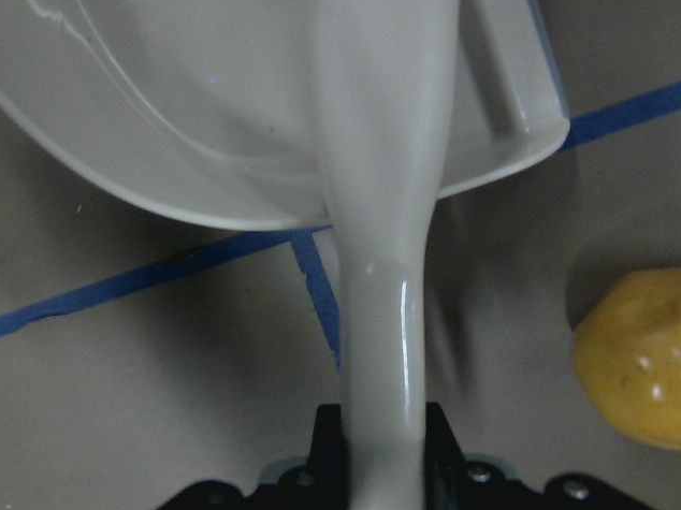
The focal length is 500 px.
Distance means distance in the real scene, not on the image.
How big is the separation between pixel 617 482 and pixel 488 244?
4.92 inches

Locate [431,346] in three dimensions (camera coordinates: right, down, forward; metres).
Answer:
(0.039, 0.039, 0.214)

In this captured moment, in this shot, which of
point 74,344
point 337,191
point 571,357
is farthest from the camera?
point 74,344

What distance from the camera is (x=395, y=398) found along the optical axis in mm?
128

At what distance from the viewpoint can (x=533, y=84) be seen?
0.182 meters

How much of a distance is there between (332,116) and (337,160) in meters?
0.016

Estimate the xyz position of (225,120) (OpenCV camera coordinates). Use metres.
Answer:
(-0.045, -0.052, 0.193)

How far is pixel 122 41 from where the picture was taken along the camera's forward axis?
7.05 inches

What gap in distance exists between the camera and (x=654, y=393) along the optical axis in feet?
0.504

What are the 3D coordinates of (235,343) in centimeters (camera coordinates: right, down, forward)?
(-4.7, 4.0, 22.5)

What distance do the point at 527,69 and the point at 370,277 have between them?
106 mm

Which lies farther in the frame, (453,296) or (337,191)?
(453,296)

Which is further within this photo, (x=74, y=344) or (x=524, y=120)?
(x=74, y=344)

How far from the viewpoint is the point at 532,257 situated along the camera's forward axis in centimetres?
19.9

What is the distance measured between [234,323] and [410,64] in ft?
0.445

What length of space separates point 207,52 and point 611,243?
0.172 metres

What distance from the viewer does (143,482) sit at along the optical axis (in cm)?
24.9

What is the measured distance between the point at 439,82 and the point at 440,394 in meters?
0.137

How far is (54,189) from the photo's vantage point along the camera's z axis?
21.8 centimetres

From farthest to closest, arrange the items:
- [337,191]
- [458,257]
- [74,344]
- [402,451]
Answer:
[74,344]
[458,257]
[337,191]
[402,451]

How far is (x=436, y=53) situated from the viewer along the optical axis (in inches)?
5.53

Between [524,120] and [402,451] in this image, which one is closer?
[402,451]

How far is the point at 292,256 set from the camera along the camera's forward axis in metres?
0.210
